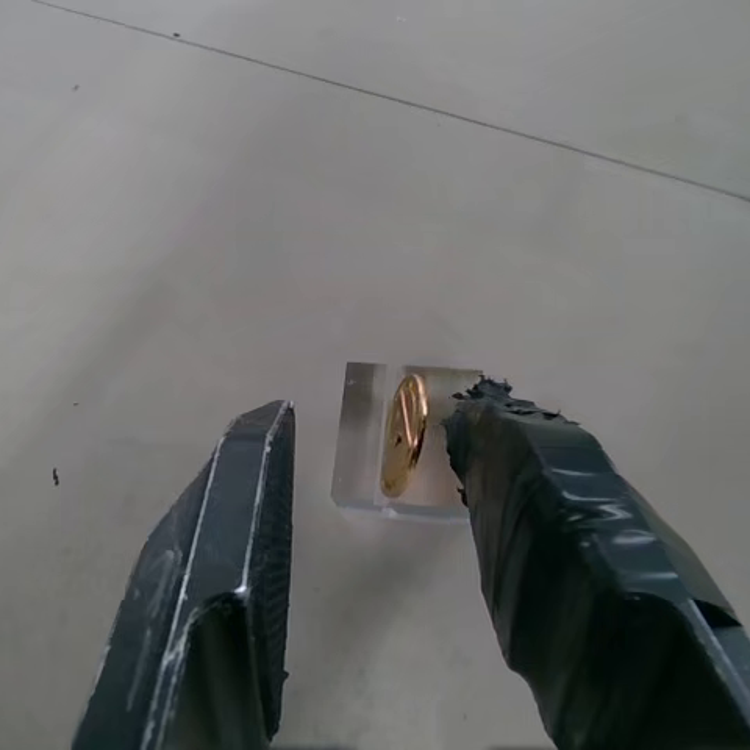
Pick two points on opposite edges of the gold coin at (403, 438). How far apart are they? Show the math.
Physical size ~ 2.3 cm
Opposite edges: (392, 497), (417, 373)
Size in pixels = sqrt((417 - 392)**2 + (497 - 373)**2) = 126 px
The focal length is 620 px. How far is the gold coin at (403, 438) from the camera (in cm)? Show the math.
Distance from the camera = focal length * physical size / size in pixels = 620 * 2.3 / 126 = 11.3 cm
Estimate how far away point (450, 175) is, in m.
0.167
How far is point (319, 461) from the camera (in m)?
0.134
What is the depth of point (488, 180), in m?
0.165
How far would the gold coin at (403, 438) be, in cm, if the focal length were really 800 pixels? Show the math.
Distance from the camera = focal length * physical size / size in pixels = 800 * 2.3 / 126 = 14.6 cm
